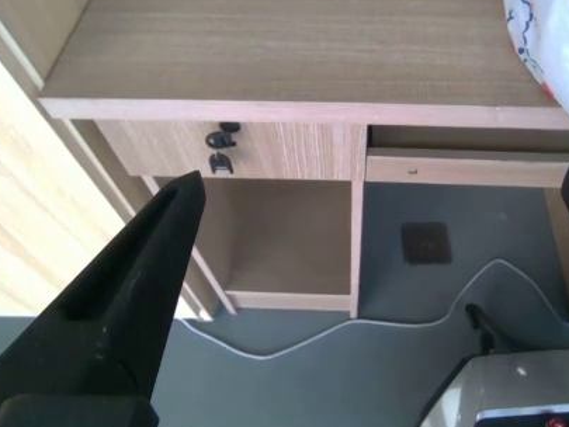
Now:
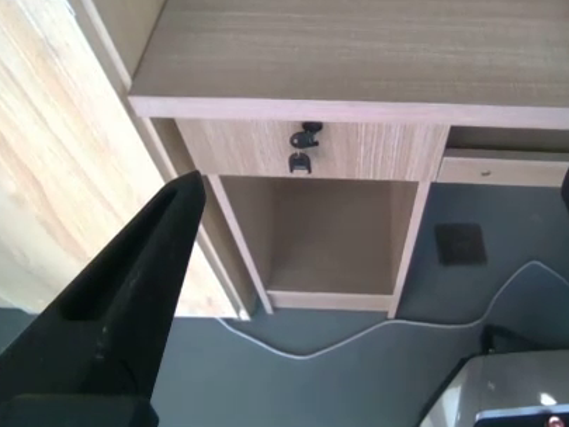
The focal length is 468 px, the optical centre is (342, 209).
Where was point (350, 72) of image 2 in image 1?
[263, 72]
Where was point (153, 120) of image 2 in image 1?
[74, 121]
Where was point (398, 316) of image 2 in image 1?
[360, 316]
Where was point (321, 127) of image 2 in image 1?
[238, 127]
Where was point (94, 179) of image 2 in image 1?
[24, 180]
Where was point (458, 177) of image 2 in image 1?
[386, 176]
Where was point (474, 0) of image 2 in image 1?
out of view
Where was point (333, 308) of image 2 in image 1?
[295, 308]
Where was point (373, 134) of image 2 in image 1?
[291, 133]
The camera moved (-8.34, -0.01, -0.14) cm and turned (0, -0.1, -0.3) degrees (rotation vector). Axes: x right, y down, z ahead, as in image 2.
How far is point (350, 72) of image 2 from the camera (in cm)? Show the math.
In image 1: (263, 72)
Lens distortion: small
With the camera's turn undone = (263, 72) rotated by (0, 0.1, 0.3) degrees = (265, 72)
Parallax in x = 265 − 350 = -85 px
Pixels from centre = 265 − 342 = -77 px
Depth = (focal length × move right − pixels from centre × move ahead) / parallax = (468 × (-8.34) − (-77) × (-0.14)) / (-85) = (-3903.12 − 10.78) / (-85) = -3913.9 / (-85) = 46.0 cm
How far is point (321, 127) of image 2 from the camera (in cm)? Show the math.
In image 1: (238, 127)
Lens distortion: small
With the camera's turn undone = (238, 127) rotated by (0, 0.1, 0.3) degrees = (239, 126)
Parallax in x = 239 − 321 = -82 px
Pixels from centre = 239 − 342 = -103 px
Depth = (focal length × move right − pixels from centre × move ahead) / parallax = (468 × (-8.34) − (-103) × (-0.14)) / (-82) = (-3903.12 − 14.42) / (-82) = -3917.54 / (-82) = 47.8 cm
